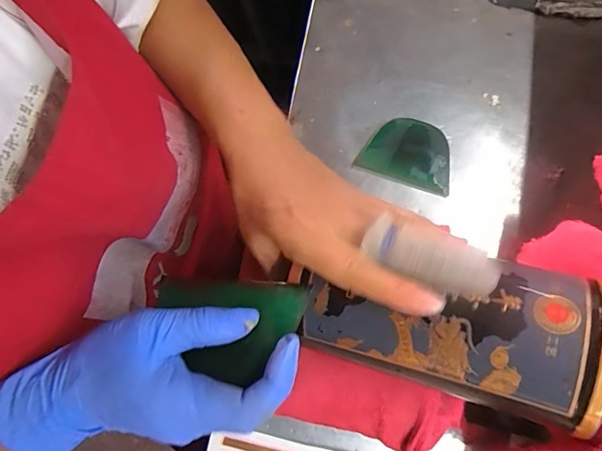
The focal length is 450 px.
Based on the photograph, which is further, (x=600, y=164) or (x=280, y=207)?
(x=600, y=164)

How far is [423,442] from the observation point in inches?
12.03

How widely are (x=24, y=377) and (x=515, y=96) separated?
0.43 m

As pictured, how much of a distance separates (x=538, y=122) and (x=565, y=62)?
6.8cm

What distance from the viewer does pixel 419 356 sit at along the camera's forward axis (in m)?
0.23

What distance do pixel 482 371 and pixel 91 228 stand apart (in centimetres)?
21.5

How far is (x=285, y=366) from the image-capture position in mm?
220

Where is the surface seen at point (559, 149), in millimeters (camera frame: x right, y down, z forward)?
(223, -66, 384)

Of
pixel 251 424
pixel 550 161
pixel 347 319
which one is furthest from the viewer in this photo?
pixel 550 161

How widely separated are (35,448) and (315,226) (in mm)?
204

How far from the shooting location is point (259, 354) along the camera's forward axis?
234 mm

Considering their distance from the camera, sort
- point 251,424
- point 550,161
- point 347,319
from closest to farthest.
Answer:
1. point 251,424
2. point 347,319
3. point 550,161

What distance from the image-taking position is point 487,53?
416 millimetres

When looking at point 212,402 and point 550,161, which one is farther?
point 550,161

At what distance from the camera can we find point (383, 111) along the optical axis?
399mm

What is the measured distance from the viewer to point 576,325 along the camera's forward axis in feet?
0.68

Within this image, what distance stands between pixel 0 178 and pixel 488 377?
26.2cm

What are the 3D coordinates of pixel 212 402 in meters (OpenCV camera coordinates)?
(-0.042, 0.084, 0.211)

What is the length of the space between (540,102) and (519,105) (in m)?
0.02

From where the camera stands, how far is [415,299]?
0.22 metres

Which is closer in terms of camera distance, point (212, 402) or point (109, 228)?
point (212, 402)

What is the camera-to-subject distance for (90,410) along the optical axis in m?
0.23

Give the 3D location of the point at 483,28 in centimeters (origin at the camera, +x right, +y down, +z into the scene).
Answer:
(17.4, -18.8, 42.4)
